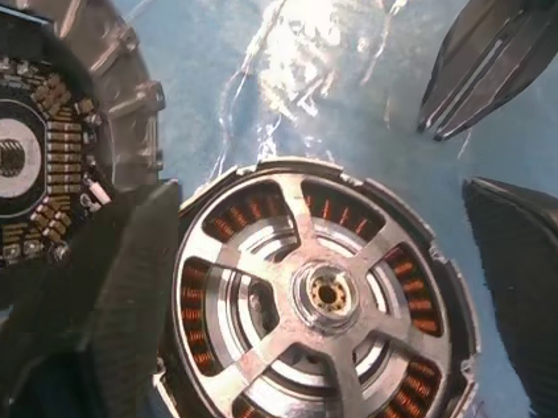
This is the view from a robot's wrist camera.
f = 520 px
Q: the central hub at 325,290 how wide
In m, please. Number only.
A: 0.017
